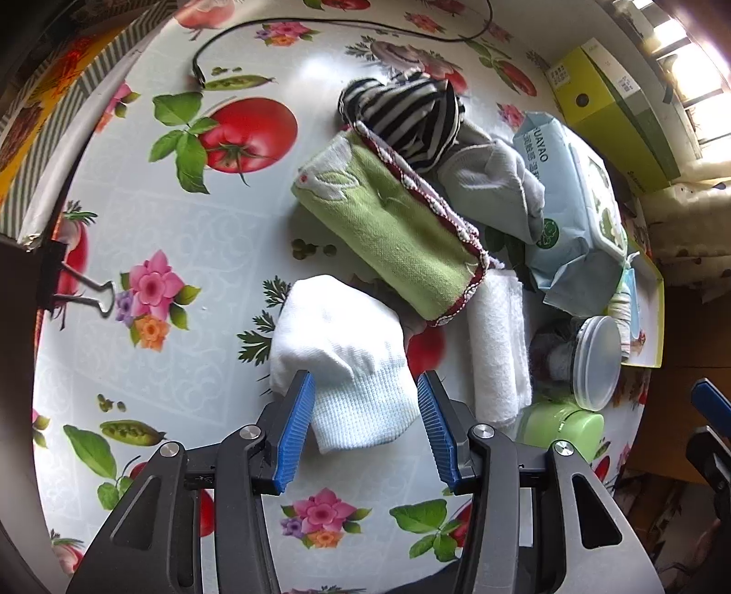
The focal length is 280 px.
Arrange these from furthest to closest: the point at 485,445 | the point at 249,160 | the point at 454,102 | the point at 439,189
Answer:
the point at 439,189 → the point at 249,160 → the point at 454,102 → the point at 485,445

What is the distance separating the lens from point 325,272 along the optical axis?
0.158 m

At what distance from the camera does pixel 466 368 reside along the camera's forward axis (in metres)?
0.179

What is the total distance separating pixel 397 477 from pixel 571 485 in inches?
5.39

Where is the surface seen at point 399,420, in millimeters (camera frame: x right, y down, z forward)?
(17, 55, 128)

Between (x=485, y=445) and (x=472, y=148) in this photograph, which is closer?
(x=485, y=445)

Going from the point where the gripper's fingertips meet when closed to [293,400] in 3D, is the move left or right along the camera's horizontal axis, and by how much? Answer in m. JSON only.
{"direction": "left", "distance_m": 0.026}

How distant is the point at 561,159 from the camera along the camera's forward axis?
0.156 m

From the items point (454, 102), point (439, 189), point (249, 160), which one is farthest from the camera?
point (439, 189)

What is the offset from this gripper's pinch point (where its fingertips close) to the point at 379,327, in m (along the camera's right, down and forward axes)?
(0.008, -0.025, 0.007)

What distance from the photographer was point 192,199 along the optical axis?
0.138 metres

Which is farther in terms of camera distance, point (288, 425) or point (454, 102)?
point (454, 102)

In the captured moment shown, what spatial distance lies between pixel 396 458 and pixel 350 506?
0.153 feet

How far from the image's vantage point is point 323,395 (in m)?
0.127

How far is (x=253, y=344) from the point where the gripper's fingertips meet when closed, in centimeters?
6.4

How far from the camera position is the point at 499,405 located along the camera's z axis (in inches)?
6.25

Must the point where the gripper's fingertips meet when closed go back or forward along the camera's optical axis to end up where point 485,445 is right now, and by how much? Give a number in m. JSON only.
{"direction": "back", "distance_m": 0.061}

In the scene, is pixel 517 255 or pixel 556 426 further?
pixel 517 255

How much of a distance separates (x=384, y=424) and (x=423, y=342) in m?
0.063

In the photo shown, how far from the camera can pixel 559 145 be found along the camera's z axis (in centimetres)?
15.6

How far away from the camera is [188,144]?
0.137 m

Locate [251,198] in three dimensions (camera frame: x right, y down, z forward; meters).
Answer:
(-0.067, -0.064, 0.149)

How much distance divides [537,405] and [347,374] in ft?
0.557

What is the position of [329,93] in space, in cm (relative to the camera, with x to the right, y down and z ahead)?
(-2.6, -15.8, 16.5)

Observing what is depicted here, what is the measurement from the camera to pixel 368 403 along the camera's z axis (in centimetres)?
12.7

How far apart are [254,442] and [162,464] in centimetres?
3.1

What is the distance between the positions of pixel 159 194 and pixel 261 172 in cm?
6.9
